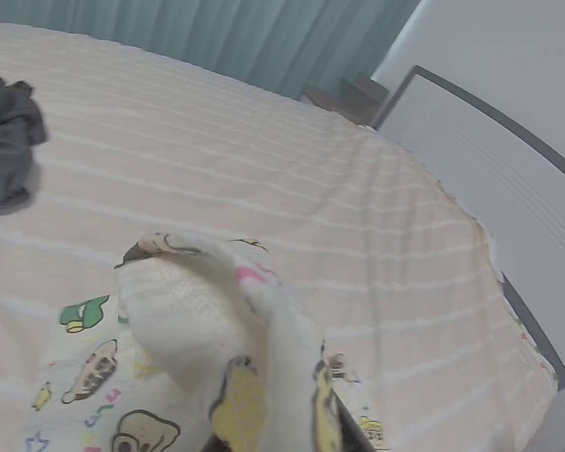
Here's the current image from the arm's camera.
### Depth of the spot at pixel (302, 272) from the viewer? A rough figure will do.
41 centimetres

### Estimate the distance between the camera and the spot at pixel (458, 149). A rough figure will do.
99 centimetres

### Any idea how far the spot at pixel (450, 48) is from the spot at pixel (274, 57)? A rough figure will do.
94 centimetres

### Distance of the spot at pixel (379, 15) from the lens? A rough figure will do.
130 centimetres

